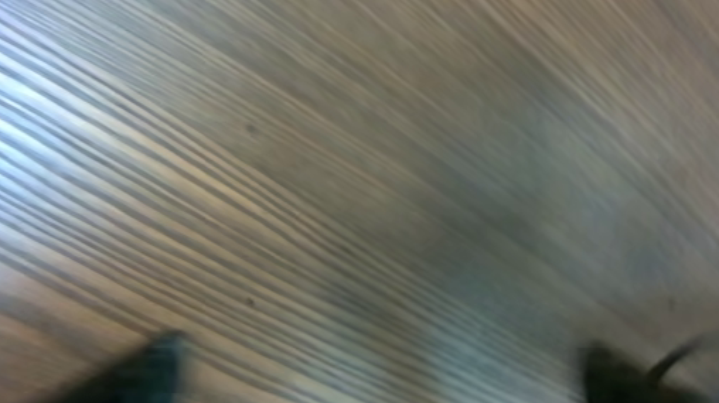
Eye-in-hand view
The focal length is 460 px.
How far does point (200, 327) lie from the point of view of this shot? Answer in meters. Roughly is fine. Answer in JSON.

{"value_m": 0.26}

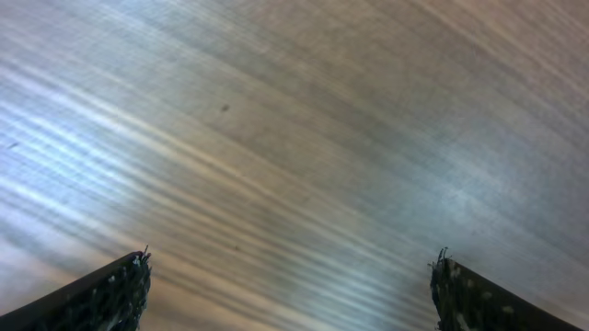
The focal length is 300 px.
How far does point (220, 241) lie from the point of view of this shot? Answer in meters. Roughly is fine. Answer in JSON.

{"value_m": 0.21}

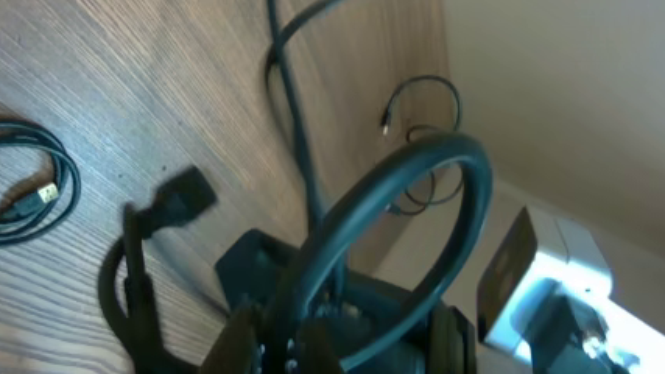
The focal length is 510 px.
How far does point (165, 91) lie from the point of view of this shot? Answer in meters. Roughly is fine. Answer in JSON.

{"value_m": 0.40}

